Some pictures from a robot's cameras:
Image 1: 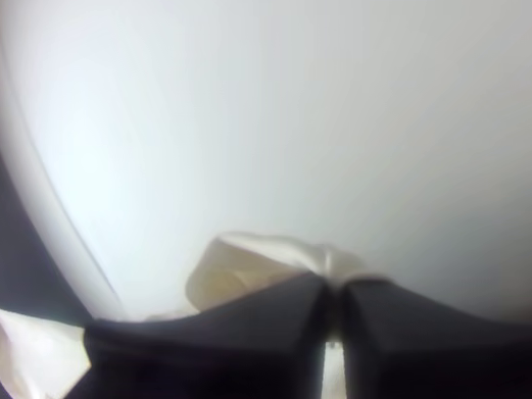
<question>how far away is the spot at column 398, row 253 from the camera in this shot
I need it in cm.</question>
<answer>About 50.8cm.</answer>
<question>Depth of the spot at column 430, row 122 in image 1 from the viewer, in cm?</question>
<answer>Somewhere near 39.6cm.</answer>
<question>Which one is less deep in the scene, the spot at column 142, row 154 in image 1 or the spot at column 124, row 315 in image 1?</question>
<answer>Pretty sure it's the spot at column 142, row 154 in image 1.</answer>
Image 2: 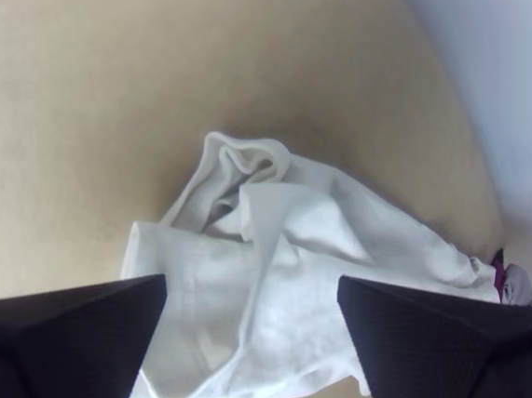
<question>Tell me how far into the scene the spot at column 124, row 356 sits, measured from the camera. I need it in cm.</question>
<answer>Around 7.8cm.</answer>
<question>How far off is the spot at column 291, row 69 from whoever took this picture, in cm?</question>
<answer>Depth: 15.6cm.</answer>
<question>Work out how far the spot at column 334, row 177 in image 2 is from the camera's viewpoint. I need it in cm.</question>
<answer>Close to 18.3cm.</answer>
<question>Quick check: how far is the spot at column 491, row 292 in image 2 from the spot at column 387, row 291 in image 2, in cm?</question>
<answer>I get 44.3cm.</answer>
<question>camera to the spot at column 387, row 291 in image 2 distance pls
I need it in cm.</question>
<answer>8.1cm.</answer>
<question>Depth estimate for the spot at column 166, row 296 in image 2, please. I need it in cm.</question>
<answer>Roughly 11.2cm.</answer>
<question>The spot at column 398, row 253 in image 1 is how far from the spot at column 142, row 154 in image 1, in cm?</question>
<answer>Straight line: 53.5cm.</answer>
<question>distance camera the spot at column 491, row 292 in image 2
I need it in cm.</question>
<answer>Approximately 38.0cm.</answer>
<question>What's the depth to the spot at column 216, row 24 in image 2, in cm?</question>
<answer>About 12.7cm.</answer>
